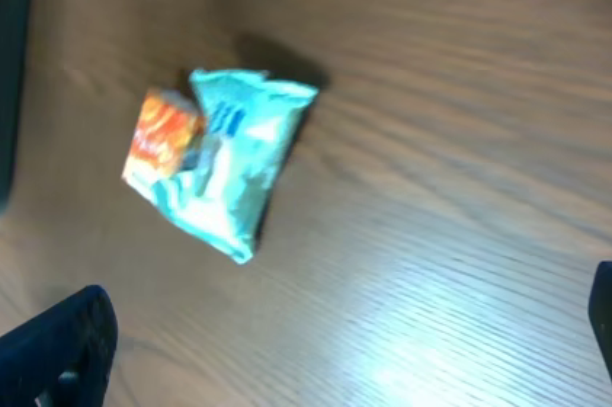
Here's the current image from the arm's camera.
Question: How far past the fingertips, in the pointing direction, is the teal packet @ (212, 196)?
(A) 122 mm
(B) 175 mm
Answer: B

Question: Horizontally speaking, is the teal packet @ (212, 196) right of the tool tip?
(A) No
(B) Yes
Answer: A

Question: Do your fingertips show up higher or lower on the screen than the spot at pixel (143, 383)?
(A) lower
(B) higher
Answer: B

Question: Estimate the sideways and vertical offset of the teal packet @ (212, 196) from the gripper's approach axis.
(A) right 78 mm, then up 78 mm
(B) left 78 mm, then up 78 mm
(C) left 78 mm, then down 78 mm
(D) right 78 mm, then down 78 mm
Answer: C

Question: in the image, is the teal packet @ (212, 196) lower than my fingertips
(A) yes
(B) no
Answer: B

